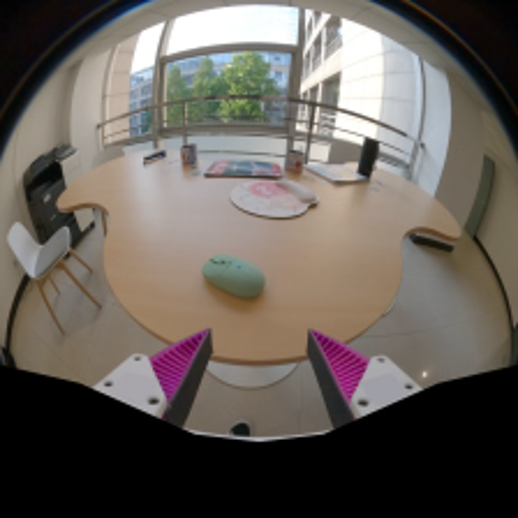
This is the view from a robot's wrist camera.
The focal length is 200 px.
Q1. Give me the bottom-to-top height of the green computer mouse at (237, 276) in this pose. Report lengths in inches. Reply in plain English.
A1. The green computer mouse at (237, 276) rises 1.2 in from the work surface.

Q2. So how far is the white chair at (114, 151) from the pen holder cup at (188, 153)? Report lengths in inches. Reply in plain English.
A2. The white chair at (114, 151) and the pen holder cup at (188, 153) are 48.8 in apart.

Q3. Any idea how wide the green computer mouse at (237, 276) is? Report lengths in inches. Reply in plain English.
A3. The breadth of the green computer mouse at (237, 276) is about 2.1 in.

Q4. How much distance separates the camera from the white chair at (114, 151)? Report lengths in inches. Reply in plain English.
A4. The depth at the white chair at (114, 151) is 49.0 in.

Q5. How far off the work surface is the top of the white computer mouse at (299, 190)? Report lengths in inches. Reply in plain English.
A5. The top of the white computer mouse at (299, 190) is 0.9 in above the work surface.

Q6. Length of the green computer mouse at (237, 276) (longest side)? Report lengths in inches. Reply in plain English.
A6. The length of the green computer mouse at (237, 276) is about 3.7 in.

